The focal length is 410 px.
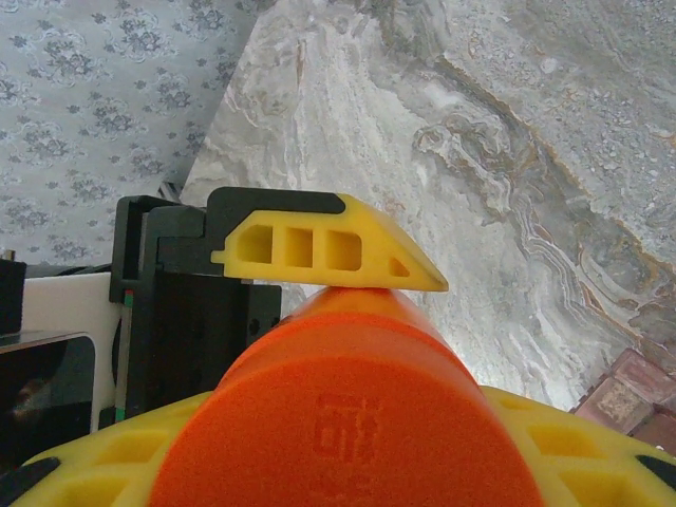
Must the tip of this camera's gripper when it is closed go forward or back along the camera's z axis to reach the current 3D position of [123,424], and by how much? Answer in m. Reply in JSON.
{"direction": "back", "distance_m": 0.020}

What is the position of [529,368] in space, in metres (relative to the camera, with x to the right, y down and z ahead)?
(0.130, 0.078, 0.279)

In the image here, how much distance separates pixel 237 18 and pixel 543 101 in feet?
1.468

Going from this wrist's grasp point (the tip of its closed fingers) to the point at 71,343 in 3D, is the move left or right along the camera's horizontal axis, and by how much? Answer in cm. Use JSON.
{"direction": "left", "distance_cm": 6.1}

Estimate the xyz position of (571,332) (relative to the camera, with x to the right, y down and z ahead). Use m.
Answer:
(0.150, 0.050, 0.263)

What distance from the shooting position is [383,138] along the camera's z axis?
0.370 meters

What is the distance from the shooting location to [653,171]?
23.9 centimetres

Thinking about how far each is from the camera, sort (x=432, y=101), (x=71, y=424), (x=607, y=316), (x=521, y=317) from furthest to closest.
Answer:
(x=432, y=101), (x=521, y=317), (x=607, y=316), (x=71, y=424)

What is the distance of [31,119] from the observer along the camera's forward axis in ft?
1.636

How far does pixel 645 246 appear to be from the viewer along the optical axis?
240mm

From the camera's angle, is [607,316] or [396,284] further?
[607,316]

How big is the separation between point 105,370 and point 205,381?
0.113 feet

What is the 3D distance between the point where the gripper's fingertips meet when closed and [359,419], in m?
0.045

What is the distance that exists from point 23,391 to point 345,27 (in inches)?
16.47

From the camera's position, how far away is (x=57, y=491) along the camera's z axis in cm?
5.5

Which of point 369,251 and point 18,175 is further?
point 18,175

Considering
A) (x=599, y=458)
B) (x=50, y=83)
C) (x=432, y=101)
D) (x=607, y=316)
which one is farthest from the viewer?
(x=50, y=83)

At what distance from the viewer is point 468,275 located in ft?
1.022

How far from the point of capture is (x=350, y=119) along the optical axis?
1.305ft

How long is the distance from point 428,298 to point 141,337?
0.249 meters

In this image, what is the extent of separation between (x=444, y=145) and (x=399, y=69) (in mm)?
88

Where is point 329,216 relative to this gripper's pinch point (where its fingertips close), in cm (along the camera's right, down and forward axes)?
(-0.4, -4.6, 2.0)

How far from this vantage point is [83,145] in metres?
0.553

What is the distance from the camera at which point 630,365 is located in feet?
0.767

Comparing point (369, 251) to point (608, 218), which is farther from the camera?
point (608, 218)

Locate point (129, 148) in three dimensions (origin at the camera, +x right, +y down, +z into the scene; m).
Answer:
(-0.303, -0.153, 0.592)
